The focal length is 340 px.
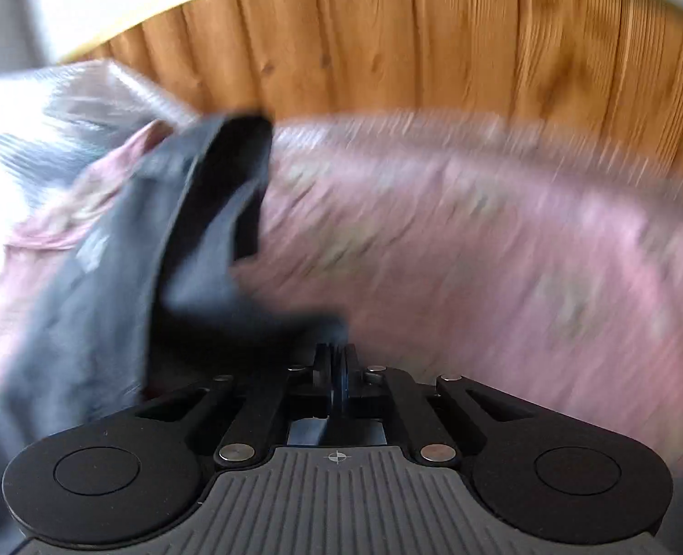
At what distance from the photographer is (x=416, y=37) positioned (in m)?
0.208

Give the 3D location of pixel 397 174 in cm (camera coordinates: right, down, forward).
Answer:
(4.2, -7.7, 24.3)

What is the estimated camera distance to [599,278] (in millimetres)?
165

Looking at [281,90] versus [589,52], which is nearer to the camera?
[589,52]

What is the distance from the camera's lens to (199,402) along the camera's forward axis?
7.2cm

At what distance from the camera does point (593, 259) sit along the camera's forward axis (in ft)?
0.566

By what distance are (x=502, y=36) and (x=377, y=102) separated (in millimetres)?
122

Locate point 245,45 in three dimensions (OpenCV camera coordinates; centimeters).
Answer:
(-8.9, -21.5, 25.2)

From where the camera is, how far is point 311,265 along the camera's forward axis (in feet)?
0.682

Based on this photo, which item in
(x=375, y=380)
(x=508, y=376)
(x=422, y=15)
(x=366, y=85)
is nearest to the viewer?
(x=375, y=380)

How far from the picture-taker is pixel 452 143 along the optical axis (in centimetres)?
25.0

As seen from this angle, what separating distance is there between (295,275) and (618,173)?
266 millimetres

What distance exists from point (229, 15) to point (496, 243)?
0.976 feet

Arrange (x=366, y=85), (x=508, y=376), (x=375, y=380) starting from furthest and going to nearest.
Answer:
(x=366, y=85) > (x=508, y=376) > (x=375, y=380)

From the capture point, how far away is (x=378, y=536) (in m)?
0.039

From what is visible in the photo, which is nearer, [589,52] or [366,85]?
[589,52]

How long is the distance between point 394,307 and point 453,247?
5.6cm

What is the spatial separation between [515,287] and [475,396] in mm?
120

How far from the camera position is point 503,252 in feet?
0.623

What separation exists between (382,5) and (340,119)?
0.115 metres

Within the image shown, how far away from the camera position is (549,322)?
0.521 feet

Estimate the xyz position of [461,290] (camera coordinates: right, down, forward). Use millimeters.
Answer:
(67, 7, 182)

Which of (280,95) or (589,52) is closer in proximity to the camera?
(589,52)
